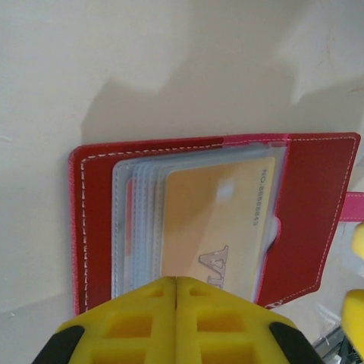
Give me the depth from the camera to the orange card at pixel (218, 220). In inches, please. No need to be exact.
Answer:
Close to 4 in.
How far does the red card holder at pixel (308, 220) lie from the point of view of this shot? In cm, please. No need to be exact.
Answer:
Roughly 17 cm from the viewpoint.
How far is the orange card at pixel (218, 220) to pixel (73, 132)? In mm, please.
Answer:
They're about 59 mm apart.
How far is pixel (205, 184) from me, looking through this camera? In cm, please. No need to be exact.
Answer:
Its depth is about 10 cm.
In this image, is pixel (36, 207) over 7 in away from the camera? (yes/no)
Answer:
no
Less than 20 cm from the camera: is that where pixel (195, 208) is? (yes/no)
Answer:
yes
